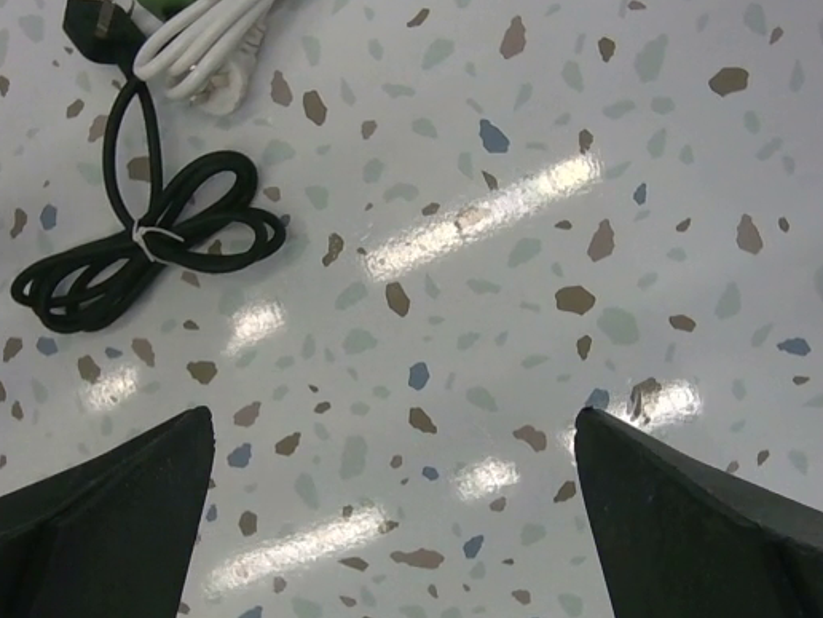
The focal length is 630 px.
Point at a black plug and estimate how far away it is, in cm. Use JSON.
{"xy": [104, 32], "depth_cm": 33.8}
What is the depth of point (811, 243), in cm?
32.2
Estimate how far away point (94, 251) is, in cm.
36.1
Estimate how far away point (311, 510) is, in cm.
37.8
